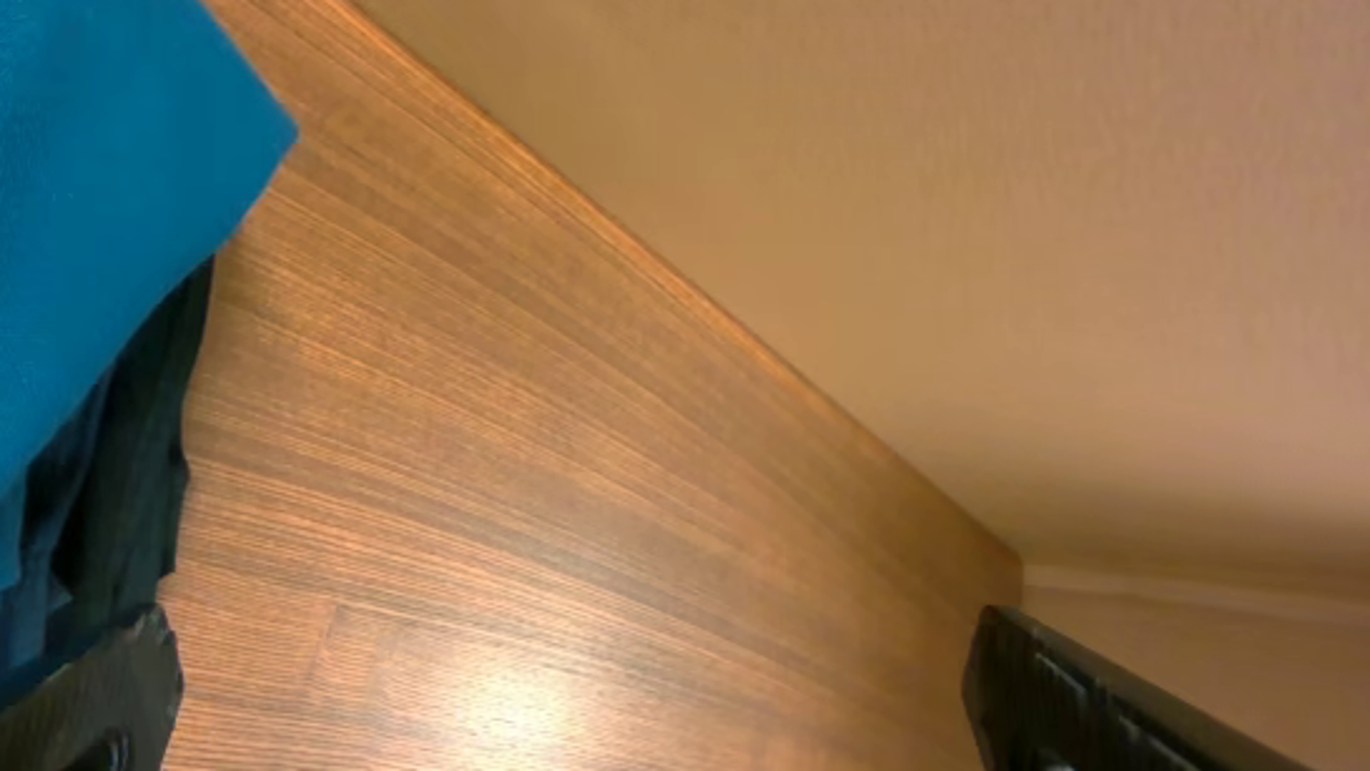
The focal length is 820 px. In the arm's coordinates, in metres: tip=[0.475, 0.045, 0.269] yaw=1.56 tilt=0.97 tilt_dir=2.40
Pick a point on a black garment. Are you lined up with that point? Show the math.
Black garment: at (116, 543)
Where the gripper would land if lowered straight down: (70, 563)
Gap right in the picture ≈ 0.013 m
Gap up in the picture ≈ 0.005 m
Picture right, in the arm's axes = (cos(yaw), sin(yaw)) = (cos(1.56), sin(1.56)) = (0.011, 1.000)
Picture up, in the arm's axes = (-sin(yaw), cos(yaw)) = (-1.000, 0.011)
Move = gap right * picture right + gap up * picture up = 0.013 * (0.011, 1.000) + 0.005 * (-1.000, 0.011) = (-0.005, 0.013) m
Goal = tip + move = (0.475, 0.045) + (-0.005, 0.013) = (0.470, 0.058) m
Length of the move = sqrt((-0.005)^2 + 0.013^2) = 0.014 m
Lined up (within 0.02 m)? 0.014 < 0.02, so yes
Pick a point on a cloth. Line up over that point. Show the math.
Cloth: at (33, 129)
Where the gripper would land if lowered straight down: (70, 563)
Gap right in the picture ≈ -0.041 m
Gap up in the picture ≈ 0.097 m
Picture right, in the arm's axes = (cos(yaw), sin(yaw)) = (cos(1.56), sin(1.56)) = (0.011, 1.000)
Picture up, in the arm's axes = (-sin(yaw), cos(yaw)) = (-1.000, 0.011)
Move = gap right * picture right + gap up * picture up = -0.041 * (0.011, 1.000) + 0.097 * (-1.000, 0.011) = (-0.097, -0.040) m
Goal = tip + move = (0.475, 0.045) + (-0.097, -0.040) = (0.378, 0.005) m
Length of the move = sqrt((-0.097)^2 + (-0.040)^2) = 0.105 m
Already lined up (within 0.02 m)? 0.105 >= 0.02, so no
